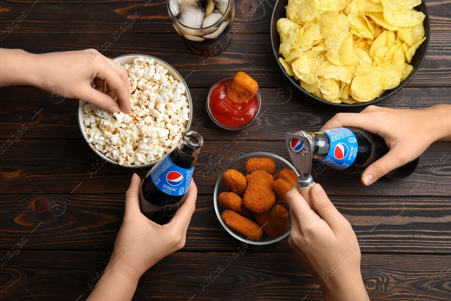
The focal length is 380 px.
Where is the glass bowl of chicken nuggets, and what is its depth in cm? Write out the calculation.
Pixel: (256, 198)
Edges: (251, 243), (260, 152)
Span in the image = √((260 - 251)² + (243 - 152)²) = 91 px
Real span ≈ 14.1 cm
Depth = focal length × real span / span in the image = 380 × 14.1 / 91 = 58.9 cm
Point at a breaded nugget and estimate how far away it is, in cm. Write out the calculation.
Pixel: (242, 224)
Edges: (222, 212), (261, 236)
Span in the image = √((261 - 222)² + (236 - 212)²) = 46 px
Real span ≈ 7.0 cm
Depth = focal length × real span / span in the image = 380 × 7.0 / 46 = 57.8 cm
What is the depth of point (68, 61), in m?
0.528
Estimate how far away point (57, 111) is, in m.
0.638
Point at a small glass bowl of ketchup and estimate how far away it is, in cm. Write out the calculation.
Pixel: (231, 108)
Edges: (208, 94), (253, 121)
Span in the image = √((253 - 208)² + (121 - 94)²) = 52 px
Real span ≈ 8.5 cm
Depth = focal length × real span / span in the image = 380 × 8.5 / 52 = 62.1 cm
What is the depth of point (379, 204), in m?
0.625
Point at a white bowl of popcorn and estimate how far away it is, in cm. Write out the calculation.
Pixel: (144, 118)
Edges: (102, 157), (178, 74)
Span in the image = √((178 - 102)² + (157 - 74)²) = 113 px
Real span ≈ 17.3 cm
Depth = focal length × real span / span in the image = 380 × 17.3 / 113 = 58.2 cm
